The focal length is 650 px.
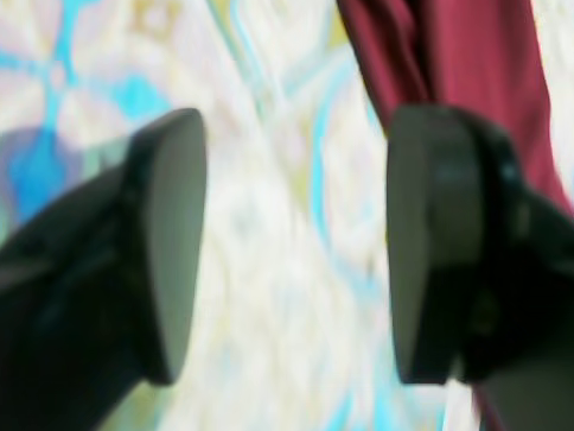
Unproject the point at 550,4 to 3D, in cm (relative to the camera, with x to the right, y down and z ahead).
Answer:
(11.8, -9.5, 28.0)

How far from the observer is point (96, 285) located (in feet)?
0.290

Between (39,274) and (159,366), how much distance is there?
0.107 ft

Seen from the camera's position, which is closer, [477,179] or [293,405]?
[477,179]

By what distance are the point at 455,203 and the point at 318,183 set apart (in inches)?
4.71

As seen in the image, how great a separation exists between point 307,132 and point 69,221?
0.395 ft

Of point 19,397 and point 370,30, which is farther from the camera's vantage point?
point 370,30

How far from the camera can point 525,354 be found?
8.6 cm

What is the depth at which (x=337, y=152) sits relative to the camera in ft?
0.694

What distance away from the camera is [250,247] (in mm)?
193

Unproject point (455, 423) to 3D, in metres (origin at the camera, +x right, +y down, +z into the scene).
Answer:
(0.068, 0.083, 0.259)

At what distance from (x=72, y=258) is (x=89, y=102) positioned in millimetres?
86

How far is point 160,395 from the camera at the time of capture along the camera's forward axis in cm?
17.9

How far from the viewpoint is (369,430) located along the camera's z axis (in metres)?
0.228

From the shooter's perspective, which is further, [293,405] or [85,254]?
[293,405]

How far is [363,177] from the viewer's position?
0.219 meters

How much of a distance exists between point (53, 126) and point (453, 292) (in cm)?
10.8

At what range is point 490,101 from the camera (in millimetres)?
250

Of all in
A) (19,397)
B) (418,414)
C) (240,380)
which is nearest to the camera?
(19,397)

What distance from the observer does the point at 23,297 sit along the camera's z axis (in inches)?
3.03

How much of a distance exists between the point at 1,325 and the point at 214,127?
0.116 m

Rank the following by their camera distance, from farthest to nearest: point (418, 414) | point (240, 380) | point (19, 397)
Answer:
point (418, 414) → point (240, 380) → point (19, 397)

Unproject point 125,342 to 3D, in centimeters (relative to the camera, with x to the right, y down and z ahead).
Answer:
(-2.5, 1.9, 10.1)
